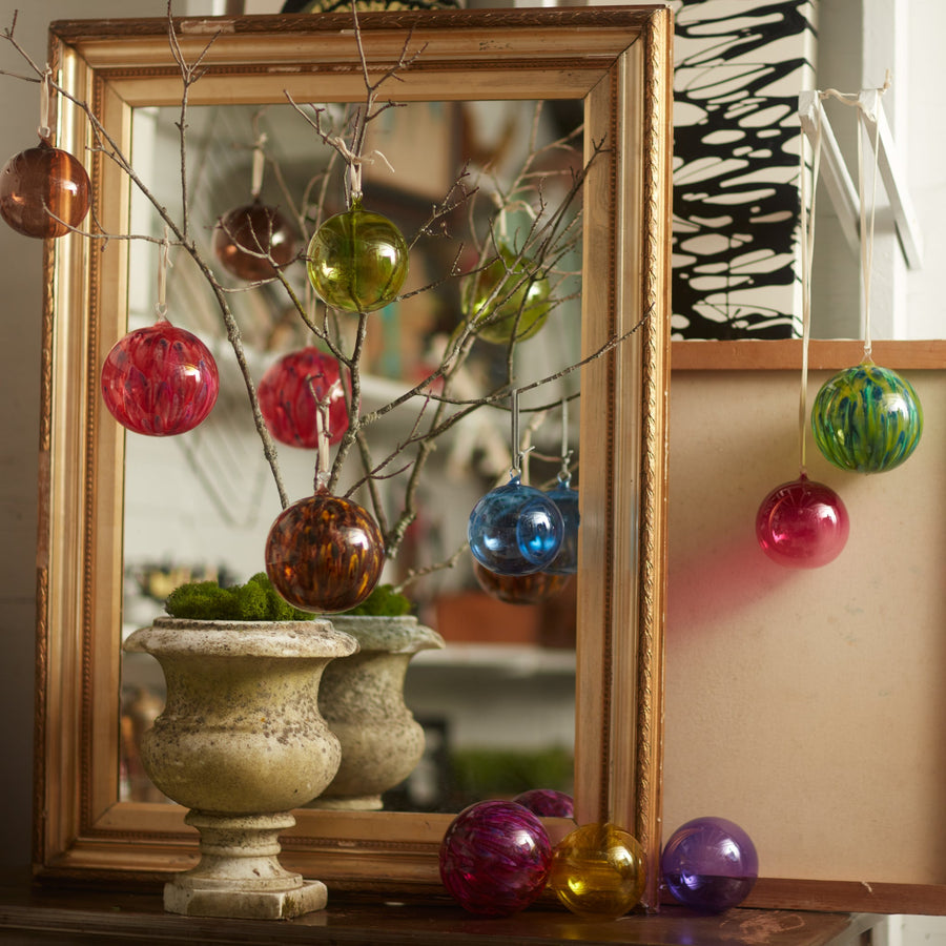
Which is the closer of the two, the point at x=762, y=158 or the stone urn @ x=242, y=755? Answer: Checking the point at x=762, y=158 against the stone urn @ x=242, y=755, the one with less depth is the stone urn @ x=242, y=755.
Which is the closer of the two, the point at x=165, y=164 or the glass ornament @ x=325, y=553? Answer: Checking the point at x=165, y=164 against the glass ornament @ x=325, y=553, the one with less depth is the glass ornament @ x=325, y=553.
Estimate how far from the lens the pink shiny ornament @ x=160, y=381 is. Answer: The range from the camera to the pink shiny ornament @ x=160, y=381 is 1.63 m.
depth from camera for the hanging loop of cord @ x=807, y=272 Answer: From the lens, the hanging loop of cord @ x=807, y=272 is about 1.74 m away.
dist the pink shiny ornament @ x=160, y=381 to the glass ornament @ x=325, y=553? Answer: Taking depth into account, the pink shiny ornament @ x=160, y=381 and the glass ornament @ x=325, y=553 are 0.23 m apart.
